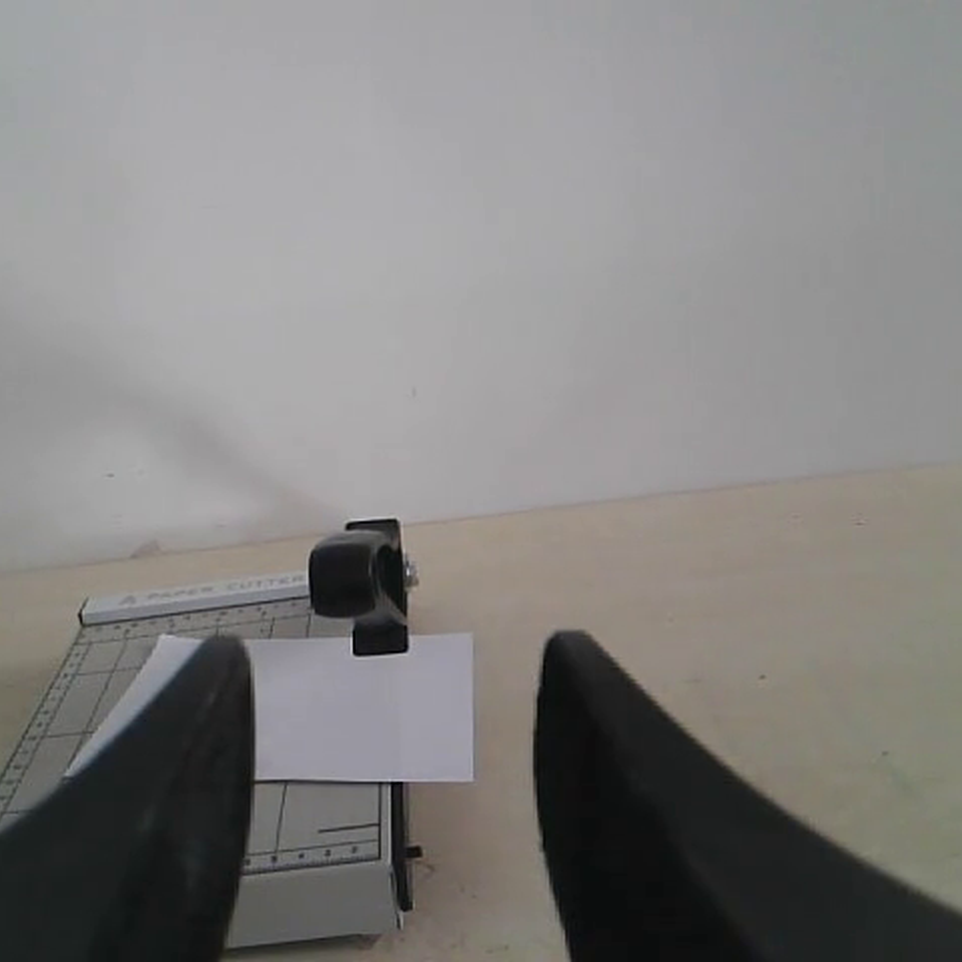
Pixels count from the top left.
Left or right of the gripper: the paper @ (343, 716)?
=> left
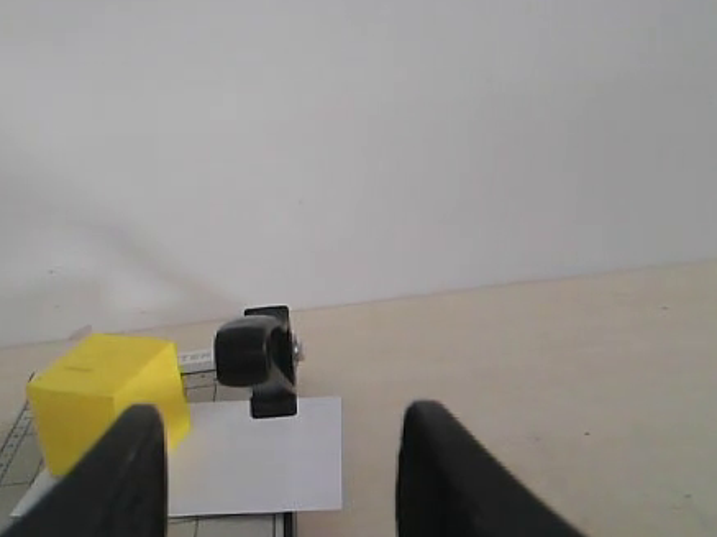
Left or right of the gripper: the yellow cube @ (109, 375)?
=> left
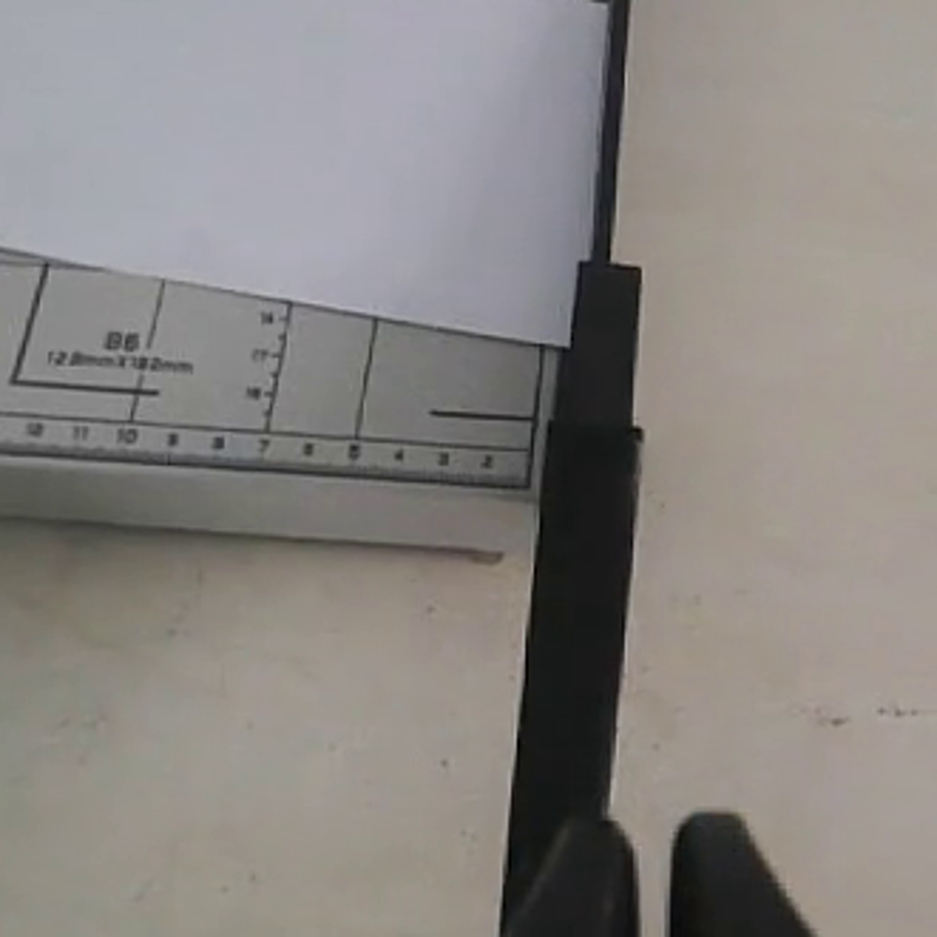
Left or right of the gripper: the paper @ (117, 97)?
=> left
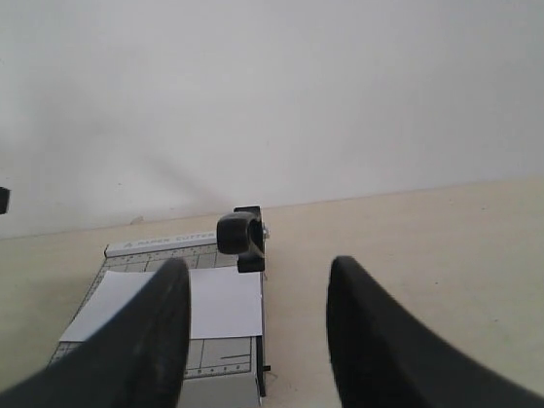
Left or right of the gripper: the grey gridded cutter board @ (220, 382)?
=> left
